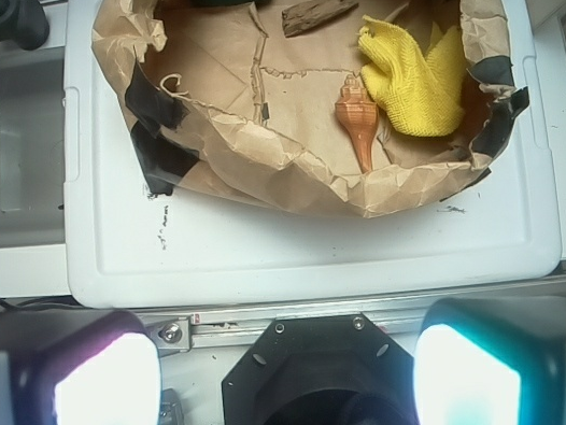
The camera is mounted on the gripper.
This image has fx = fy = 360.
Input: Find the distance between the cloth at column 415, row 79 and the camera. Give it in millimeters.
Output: It's about 252 millimeters away.
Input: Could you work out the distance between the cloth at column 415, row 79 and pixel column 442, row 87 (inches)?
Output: Looks like 0.8 inches.
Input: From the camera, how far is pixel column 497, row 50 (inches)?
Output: 7.4 inches from the camera.
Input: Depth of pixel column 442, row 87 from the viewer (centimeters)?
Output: About 24.4 centimeters.
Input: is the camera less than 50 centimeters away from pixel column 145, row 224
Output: yes
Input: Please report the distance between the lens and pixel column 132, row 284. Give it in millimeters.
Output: Around 277 millimeters.
